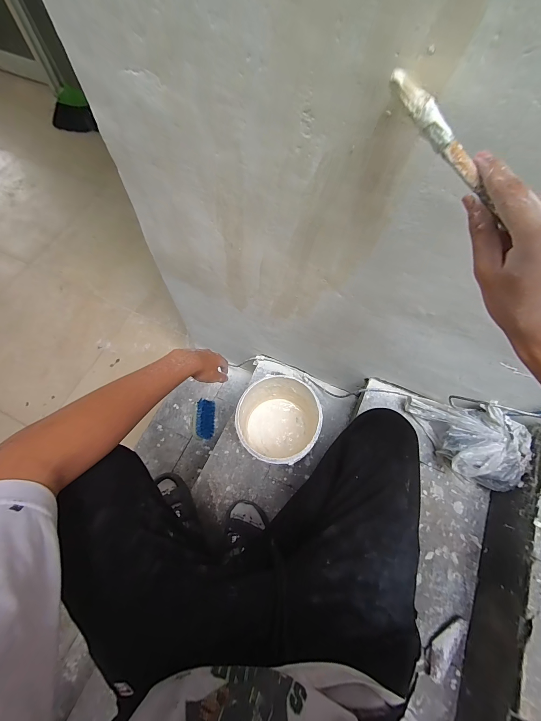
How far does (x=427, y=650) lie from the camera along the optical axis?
0.53 metres

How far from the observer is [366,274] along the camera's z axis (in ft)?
1.47

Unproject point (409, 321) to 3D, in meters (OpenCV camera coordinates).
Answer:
(0.234, -0.065, 0.504)

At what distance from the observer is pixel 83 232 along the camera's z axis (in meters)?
1.65

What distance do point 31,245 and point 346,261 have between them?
6.194 ft

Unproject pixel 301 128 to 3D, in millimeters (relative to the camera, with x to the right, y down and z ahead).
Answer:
(33, -249, 321)

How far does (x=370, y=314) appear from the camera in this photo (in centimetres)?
52.4

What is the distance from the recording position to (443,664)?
1.684 ft

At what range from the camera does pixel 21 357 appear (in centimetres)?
130.0

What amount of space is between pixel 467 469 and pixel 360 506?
0.26 m

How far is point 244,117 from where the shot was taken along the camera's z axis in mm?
339

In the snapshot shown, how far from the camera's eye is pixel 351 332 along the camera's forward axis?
0.59 m

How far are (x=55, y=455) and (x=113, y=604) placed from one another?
0.19m

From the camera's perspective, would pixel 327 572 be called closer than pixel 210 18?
No

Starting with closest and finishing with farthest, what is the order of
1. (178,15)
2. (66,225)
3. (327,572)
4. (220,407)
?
(178,15)
(327,572)
(220,407)
(66,225)

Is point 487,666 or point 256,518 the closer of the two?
point 487,666

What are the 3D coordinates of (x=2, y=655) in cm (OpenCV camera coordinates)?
(-16.4, 18.2, 18.4)

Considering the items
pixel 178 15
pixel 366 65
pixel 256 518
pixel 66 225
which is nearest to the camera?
pixel 366 65

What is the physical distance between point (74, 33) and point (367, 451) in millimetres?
680

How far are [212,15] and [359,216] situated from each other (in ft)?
0.78

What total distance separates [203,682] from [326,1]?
0.64 meters

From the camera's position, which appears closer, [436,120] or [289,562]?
[436,120]

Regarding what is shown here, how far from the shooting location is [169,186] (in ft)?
1.57
